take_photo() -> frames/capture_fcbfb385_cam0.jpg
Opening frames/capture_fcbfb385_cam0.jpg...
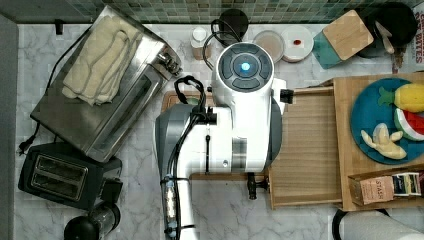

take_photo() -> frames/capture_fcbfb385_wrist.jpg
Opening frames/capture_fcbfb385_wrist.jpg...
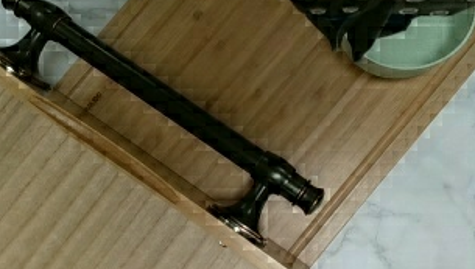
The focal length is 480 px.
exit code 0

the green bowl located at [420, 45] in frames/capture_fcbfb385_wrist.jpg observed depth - 431 millimeters
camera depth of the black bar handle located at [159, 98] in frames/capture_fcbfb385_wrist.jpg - 389 millimeters
